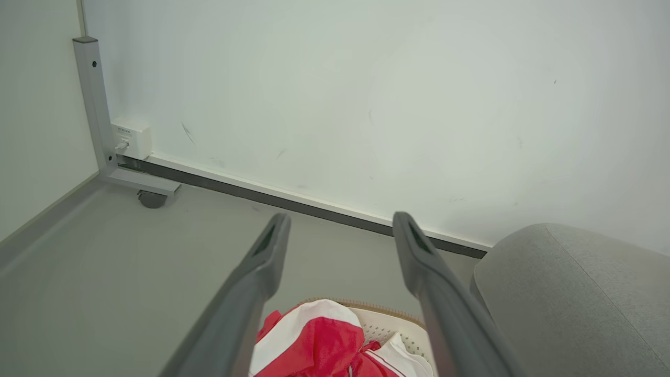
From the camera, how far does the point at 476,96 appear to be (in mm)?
639

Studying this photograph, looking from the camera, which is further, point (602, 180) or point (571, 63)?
point (602, 180)

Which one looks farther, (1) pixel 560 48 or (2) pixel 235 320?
(1) pixel 560 48

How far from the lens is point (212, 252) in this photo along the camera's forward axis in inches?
25.02

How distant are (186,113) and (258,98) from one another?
20.9cm

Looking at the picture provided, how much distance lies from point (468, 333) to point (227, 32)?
0.717 metres

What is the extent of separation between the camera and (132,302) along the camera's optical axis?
48.7 centimetres

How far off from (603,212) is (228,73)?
1.241 meters

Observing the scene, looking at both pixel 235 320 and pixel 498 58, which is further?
pixel 498 58

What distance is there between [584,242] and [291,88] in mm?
745

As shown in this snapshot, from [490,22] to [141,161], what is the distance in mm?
972

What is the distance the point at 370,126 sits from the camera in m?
0.691

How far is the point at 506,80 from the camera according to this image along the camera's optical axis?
61.5 centimetres

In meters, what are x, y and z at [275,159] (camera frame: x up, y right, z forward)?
(0.116, -0.175, 0.752)

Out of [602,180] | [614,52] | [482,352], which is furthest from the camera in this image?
[602,180]

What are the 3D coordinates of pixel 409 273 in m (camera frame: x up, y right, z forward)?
(-0.025, 0.024, 0.085)

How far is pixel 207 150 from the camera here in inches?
29.19

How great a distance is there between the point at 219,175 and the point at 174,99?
0.765ft

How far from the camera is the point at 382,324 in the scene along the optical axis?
0.486 m

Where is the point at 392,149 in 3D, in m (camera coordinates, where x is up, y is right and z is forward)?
(0.140, 0.163, 0.726)

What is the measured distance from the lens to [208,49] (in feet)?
1.951

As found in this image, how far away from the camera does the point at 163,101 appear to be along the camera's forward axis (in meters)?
0.665

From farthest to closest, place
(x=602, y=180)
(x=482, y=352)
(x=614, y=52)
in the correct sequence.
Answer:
(x=602, y=180)
(x=614, y=52)
(x=482, y=352)
